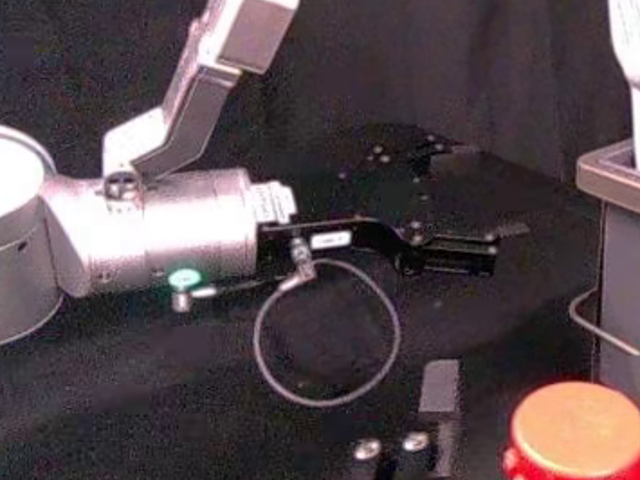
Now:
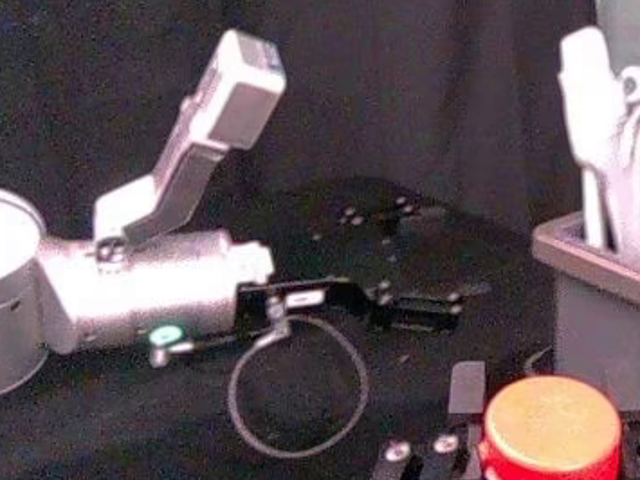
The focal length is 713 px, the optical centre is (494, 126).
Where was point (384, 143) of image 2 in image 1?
[413, 87]
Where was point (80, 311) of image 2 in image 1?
[92, 252]
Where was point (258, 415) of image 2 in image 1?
[286, 362]
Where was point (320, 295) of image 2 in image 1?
[347, 235]
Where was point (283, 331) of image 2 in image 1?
[309, 273]
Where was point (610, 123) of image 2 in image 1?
out of view
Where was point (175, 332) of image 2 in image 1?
[194, 276]
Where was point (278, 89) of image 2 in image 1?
[292, 5]
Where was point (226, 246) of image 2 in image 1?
[245, 184]
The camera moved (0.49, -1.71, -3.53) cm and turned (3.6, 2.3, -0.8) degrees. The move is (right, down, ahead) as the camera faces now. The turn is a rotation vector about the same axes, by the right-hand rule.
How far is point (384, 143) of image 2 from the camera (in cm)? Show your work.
Same point in image 1: (413, 87)
Lens distortion: small
With the camera's turn undone = (413, 87) rotated by (-3.6, -2.3, 0.8) degrees = (384, 130)
Shift in y = 130 - 143 = -13 px
Pixels from centre = 130 - 126 = 4 px
Depth = (focal length · move down - pixels from centre · move ahead) / shift = (713 · (-1.71) - 4 · (-3.53)) / (-13) = (-1219.23 - (-14.12)) / (-13) = -1205.11 / (-13) = 92.7 cm
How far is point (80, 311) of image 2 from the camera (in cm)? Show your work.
Same point in image 1: (92, 252)
Lens distortion: small
With the camera's turn undone = (92, 252) rotated by (-3.6, -2.3, 0.8) degrees = (46, 296)
Shift in x = 46 - 80 = -34 px
Pixels from centre = 46 - 494 = -448 px
Depth = (focal length · move right - pixels from centre · move ahead) / shift = (713 · 0.49 - (-448) · (-3.53)) / (-34) = (349.37 - 1581.44) / (-34) = -1232.07 / (-34) = 36.2 cm
